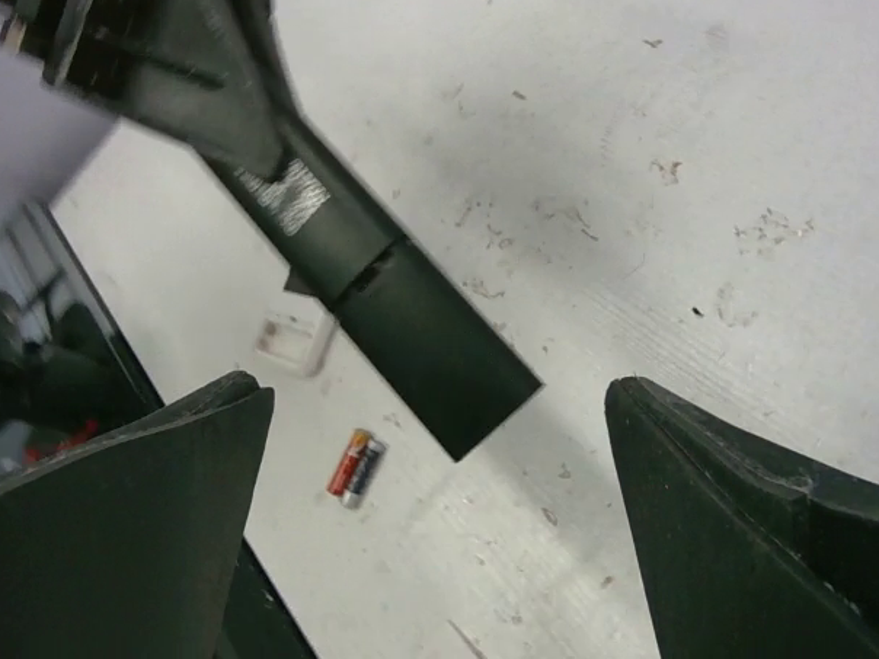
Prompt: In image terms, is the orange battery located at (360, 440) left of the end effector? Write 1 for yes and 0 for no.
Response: 1

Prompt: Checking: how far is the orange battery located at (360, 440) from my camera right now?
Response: 398 millimeters

